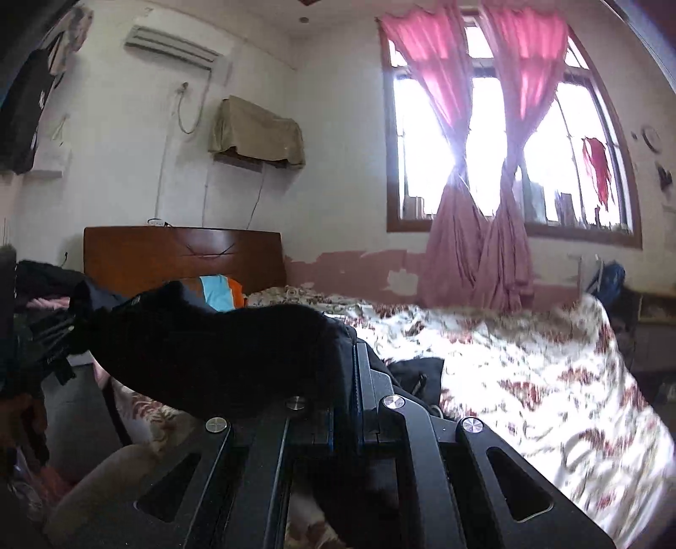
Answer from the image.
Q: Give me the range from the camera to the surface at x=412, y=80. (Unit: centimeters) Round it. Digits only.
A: 139
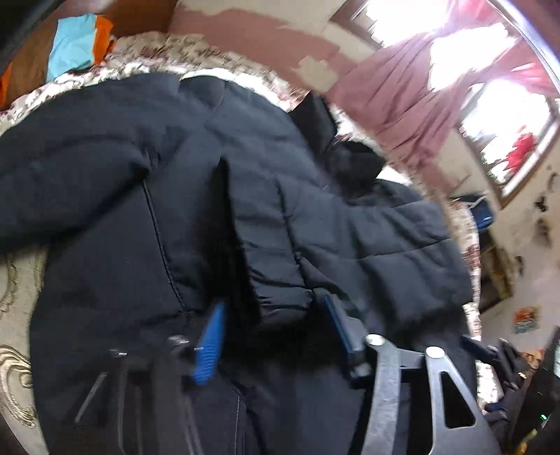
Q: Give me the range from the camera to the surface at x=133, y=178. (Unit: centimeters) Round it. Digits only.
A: 9
